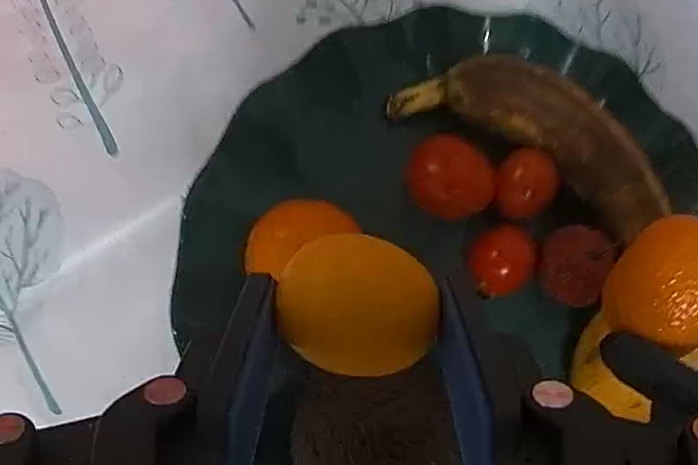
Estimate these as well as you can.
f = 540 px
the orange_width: 1.4 inches
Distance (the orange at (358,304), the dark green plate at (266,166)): 4.8 inches
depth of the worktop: 9.6 inches
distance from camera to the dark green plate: 8.7 inches
